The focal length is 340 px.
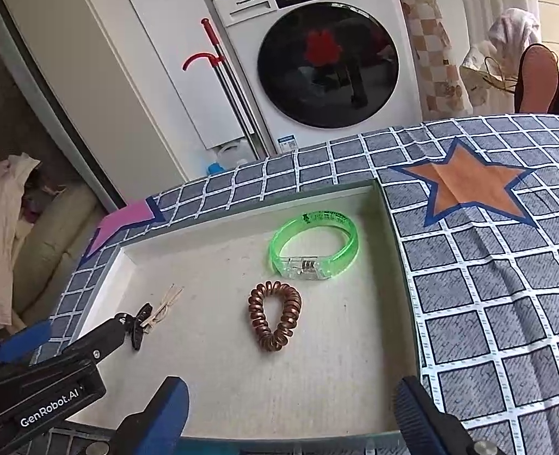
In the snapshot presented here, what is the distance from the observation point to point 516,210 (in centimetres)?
24.7

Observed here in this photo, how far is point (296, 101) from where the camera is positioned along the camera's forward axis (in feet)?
3.898

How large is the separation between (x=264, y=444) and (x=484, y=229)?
233mm

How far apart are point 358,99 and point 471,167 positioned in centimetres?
95.0

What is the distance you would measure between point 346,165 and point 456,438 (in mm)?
341

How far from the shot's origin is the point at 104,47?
0.780 m

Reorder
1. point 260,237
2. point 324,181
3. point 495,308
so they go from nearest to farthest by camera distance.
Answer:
1. point 495,308
2. point 260,237
3. point 324,181

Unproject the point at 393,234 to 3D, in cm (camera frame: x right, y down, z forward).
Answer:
(8.0, 0.3, 22.8)

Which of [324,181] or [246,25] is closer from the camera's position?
[324,181]

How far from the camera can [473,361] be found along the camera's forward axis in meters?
0.168

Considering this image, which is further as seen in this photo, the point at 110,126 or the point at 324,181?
the point at 110,126

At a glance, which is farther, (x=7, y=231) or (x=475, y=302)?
(x=7, y=231)

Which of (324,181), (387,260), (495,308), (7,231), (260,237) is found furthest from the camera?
(7,231)

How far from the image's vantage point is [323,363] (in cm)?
20.2

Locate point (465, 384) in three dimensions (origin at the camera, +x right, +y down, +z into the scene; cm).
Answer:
(11.0, 8.7, 15.8)

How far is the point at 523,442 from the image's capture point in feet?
0.385

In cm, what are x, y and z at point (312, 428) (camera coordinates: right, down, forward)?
(1.9, 11.6, 17.0)

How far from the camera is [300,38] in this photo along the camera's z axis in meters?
1.034

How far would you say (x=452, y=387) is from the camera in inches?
6.32

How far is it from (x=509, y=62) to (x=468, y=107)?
0.557 m

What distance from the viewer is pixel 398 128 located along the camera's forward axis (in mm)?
412

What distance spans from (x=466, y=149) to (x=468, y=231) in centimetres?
14.3
